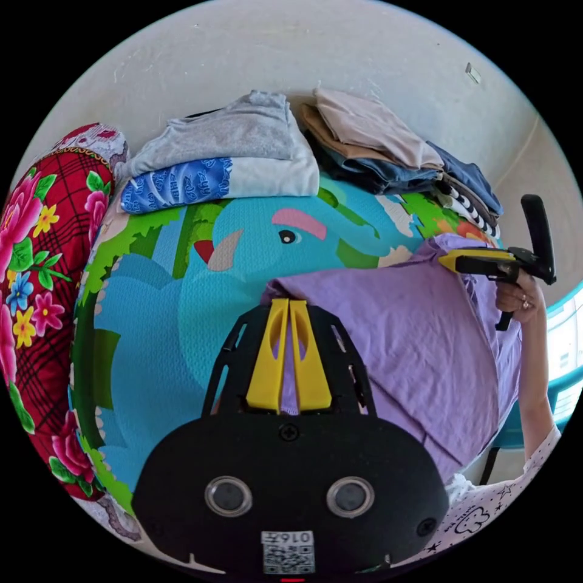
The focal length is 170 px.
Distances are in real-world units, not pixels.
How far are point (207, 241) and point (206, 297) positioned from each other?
0.112m

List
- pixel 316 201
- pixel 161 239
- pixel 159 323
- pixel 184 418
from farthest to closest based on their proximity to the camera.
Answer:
pixel 316 201 → pixel 161 239 → pixel 159 323 → pixel 184 418

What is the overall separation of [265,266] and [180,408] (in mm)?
249

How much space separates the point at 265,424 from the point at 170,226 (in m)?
0.392

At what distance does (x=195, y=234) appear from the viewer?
0.283 meters

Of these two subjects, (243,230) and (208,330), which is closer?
(208,330)

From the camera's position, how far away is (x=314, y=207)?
0.340m

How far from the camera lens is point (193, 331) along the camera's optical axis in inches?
8.58

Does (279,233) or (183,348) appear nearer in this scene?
(183,348)

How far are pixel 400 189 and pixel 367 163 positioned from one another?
17.0 cm

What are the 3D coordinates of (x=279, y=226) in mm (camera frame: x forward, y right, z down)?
(307, -25, -134)

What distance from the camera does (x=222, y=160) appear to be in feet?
0.841

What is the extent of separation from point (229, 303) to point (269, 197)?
0.824ft

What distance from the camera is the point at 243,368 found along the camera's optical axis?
0.073m

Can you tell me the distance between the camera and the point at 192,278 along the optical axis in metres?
0.249

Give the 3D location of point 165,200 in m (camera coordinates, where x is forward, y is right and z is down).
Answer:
(0.270, -0.273, -0.208)

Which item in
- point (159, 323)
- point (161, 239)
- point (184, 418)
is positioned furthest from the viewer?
point (161, 239)

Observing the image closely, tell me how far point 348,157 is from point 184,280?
0.435 m

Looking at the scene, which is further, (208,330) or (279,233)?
(279,233)

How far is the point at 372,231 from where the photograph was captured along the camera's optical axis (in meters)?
0.337

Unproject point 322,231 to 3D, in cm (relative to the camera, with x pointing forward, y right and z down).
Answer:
(31.5, 5.7, -12.8)

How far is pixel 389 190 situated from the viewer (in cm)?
40.0

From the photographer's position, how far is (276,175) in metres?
0.295
